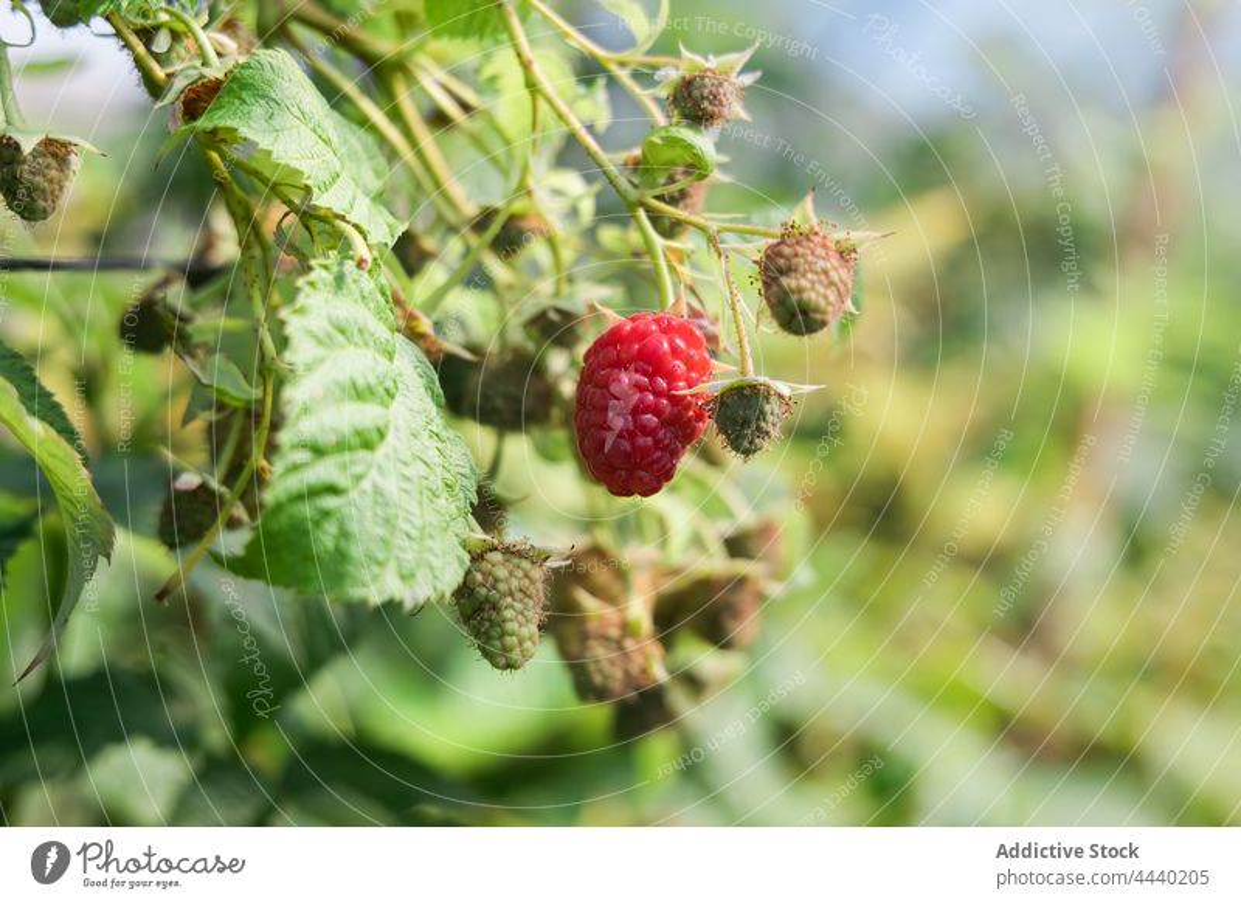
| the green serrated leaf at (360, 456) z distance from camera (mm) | 231 |
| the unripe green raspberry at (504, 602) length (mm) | 17 |
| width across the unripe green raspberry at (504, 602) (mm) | 12 |
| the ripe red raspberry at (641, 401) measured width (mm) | 19 |
